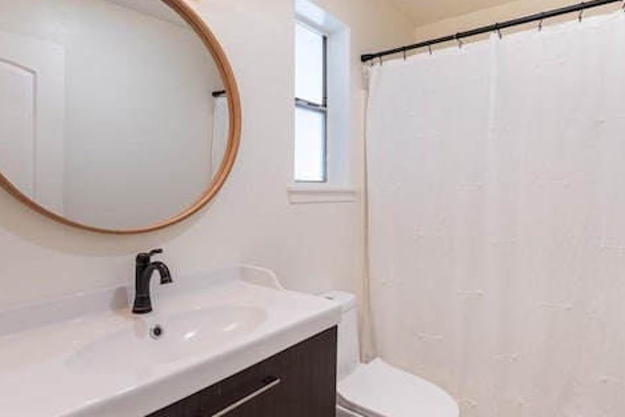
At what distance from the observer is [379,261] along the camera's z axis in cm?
209

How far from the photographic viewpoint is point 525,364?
65.7 inches

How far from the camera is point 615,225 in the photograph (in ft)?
4.77

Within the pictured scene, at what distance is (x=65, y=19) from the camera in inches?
41.9

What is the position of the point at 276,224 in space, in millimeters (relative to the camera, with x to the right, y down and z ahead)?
(-149, 65, 1653)

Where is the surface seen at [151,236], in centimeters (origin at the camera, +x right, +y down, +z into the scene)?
(-50, 8, 124)

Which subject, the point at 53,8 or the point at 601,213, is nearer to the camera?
the point at 53,8

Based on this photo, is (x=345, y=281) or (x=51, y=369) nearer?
(x=51, y=369)

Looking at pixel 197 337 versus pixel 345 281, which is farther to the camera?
pixel 345 281

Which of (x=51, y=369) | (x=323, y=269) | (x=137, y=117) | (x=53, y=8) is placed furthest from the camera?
(x=323, y=269)

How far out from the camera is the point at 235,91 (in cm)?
144

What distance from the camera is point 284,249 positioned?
1698 mm

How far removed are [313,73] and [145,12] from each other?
106cm

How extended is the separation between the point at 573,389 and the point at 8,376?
187cm

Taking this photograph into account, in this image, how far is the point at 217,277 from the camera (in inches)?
55.7

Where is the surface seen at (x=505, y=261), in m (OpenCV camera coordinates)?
(0.85, 0.23, 1.69)

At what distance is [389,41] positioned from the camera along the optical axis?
2.37m

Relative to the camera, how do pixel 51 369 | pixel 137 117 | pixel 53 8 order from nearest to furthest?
pixel 51 369, pixel 53 8, pixel 137 117

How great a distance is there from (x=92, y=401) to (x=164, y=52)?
103cm

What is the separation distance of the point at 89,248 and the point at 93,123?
357mm

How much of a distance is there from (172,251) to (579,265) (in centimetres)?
155

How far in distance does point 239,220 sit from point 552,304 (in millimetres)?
1326

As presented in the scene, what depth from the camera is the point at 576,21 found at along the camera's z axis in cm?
151
